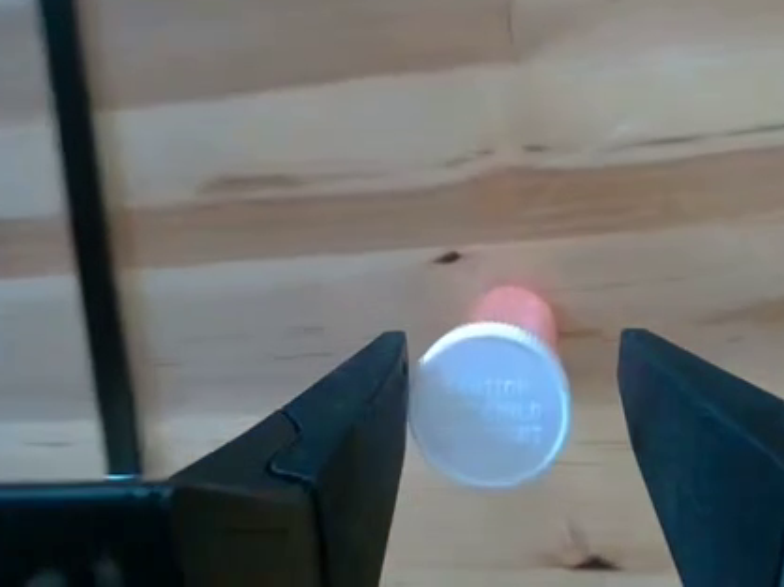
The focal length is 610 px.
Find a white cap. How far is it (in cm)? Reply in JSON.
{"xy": [488, 398], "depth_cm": 10.2}
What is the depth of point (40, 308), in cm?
18.5
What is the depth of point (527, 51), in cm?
15.9
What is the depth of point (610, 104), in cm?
15.8
